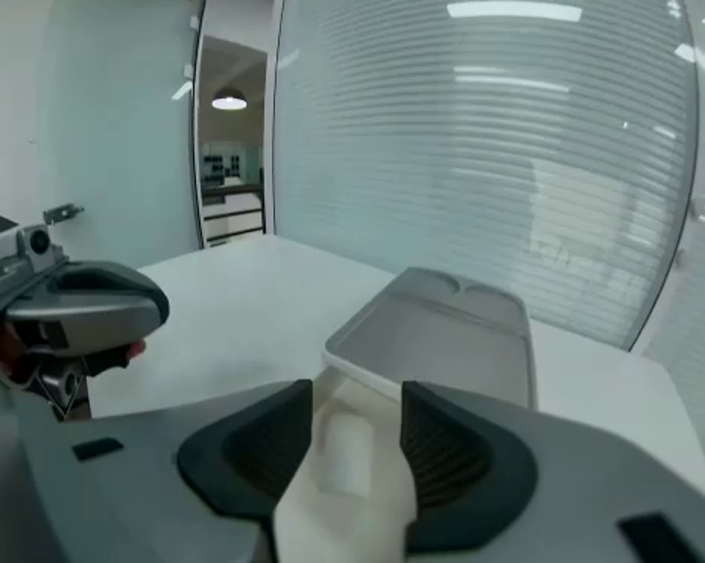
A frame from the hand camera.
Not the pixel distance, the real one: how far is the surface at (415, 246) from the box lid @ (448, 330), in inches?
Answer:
In the real scene, the surface at (415, 246) and the box lid @ (448, 330) are separated by 13.2 inches, point to point.
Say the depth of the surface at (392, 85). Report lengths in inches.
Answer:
The distance between the lens and the surface at (392, 85) is 16.9 inches.
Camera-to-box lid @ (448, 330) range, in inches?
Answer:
Seen from the camera, the box lid @ (448, 330) lies at a depth of 9.9 inches.
